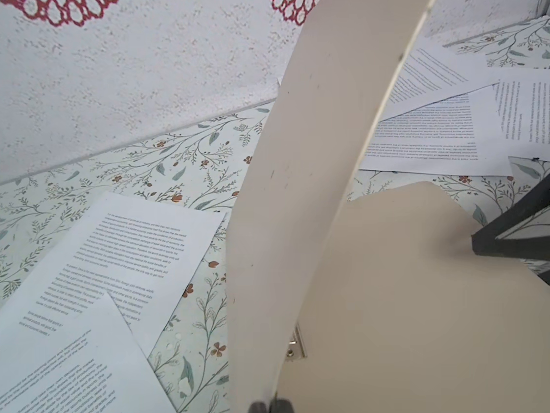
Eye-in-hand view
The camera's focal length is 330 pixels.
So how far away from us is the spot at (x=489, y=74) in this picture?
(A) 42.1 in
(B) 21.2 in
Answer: (B)
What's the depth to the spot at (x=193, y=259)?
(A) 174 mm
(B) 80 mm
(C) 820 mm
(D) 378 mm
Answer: (D)
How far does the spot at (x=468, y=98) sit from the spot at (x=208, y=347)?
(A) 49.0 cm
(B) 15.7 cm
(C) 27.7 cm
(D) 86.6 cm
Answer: (A)
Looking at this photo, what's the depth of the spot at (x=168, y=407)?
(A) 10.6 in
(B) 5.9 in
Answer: (A)
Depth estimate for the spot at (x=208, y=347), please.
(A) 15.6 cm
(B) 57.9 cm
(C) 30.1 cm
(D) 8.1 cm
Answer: (C)
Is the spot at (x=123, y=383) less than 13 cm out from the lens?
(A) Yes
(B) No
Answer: (B)
